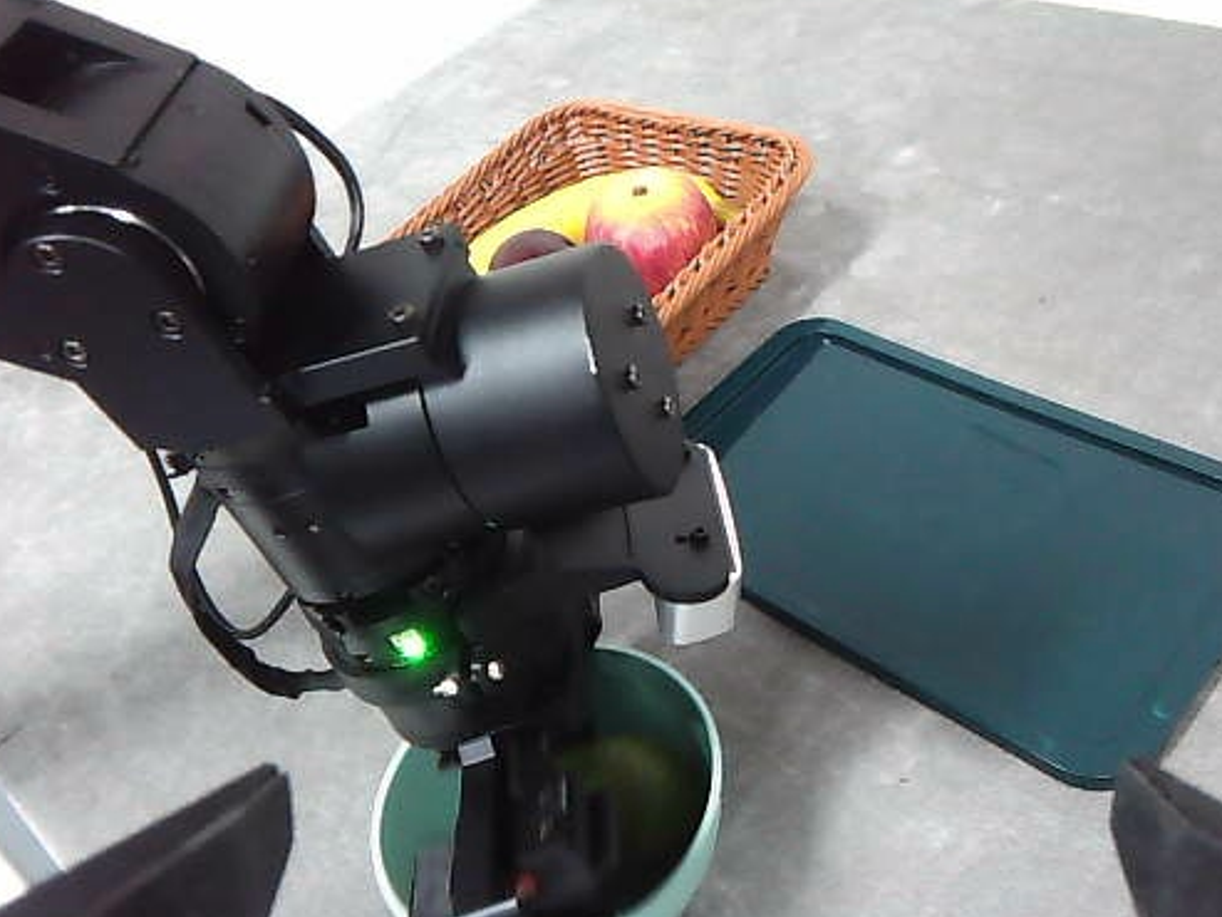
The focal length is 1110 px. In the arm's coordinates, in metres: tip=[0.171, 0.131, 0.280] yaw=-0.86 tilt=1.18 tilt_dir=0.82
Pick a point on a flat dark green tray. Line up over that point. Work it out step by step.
Flat dark green tray: pixel (1005, 546)
Spot straight below the gripper: below the picture
Offset right in the picture ≈ 0.070 m
Offset up in the picture ≈ 0.263 m
Picture right, in the arm's axes = (cos(yaw), sin(yaw)) = (cos(-0.86), sin(-0.86)) = (0.652, -0.758)
Picture up, in the arm's axes = (-sin(yaw), cos(yaw)) = (0.758, 0.652)
Move = offset right * picture right + offset up * picture up = 0.070 * (0.652, -0.758) + 0.263 * (0.758, 0.652) = (0.245, 0.118) m
New position = tip + move = (0.171, 0.131) + (0.245, 0.118) = (0.416, 0.249) m
Length of the move = sqrt(0.245^2 + 0.118^2) = 0.272 m
Already lined up (within 0.02 m)? 0.272 >= 0.02, so no
